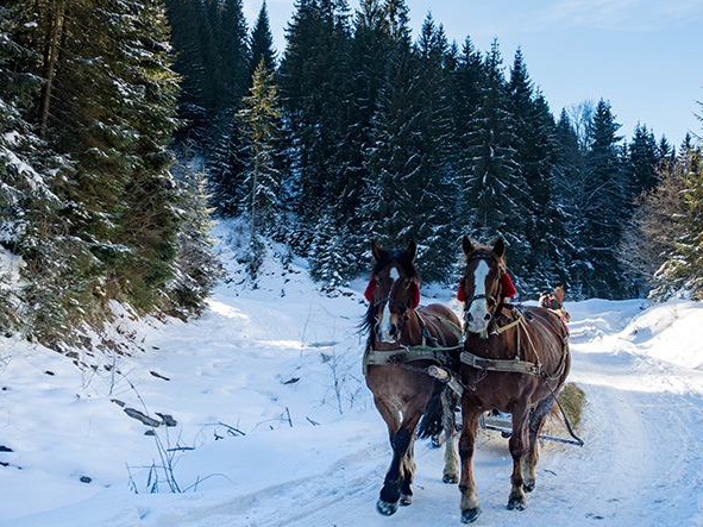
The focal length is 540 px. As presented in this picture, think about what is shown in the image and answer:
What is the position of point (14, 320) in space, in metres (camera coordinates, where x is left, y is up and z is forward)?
(5.31, -0.88, 9.16)

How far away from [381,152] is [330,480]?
1120 inches

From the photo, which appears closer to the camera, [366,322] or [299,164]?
[366,322]

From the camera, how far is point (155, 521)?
14.9ft

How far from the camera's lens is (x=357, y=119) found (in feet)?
125

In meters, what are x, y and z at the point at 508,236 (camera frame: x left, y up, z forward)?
(-9.41, 1.66, 31.46)

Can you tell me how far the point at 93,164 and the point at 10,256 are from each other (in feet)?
8.83

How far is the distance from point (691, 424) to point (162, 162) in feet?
45.8

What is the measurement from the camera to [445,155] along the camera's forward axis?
35976mm

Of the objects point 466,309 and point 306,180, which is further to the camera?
point 306,180

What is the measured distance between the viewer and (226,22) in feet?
200

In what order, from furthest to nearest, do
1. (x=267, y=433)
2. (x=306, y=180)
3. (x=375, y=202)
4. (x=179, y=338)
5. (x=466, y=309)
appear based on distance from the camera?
(x=306, y=180), (x=375, y=202), (x=179, y=338), (x=267, y=433), (x=466, y=309)

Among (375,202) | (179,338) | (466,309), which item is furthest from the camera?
(375,202)

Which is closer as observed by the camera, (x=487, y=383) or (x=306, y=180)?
(x=487, y=383)

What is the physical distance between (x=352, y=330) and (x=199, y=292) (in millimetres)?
5940

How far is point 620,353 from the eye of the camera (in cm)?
1596

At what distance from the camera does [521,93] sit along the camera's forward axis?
41115mm

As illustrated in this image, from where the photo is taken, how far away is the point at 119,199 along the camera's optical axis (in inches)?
532

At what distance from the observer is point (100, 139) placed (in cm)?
1280

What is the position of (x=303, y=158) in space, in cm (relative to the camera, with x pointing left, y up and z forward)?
(330, 756, 3888)

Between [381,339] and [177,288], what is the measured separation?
15.5 m

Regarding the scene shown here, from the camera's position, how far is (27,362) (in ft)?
31.3

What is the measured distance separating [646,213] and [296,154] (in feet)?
80.3
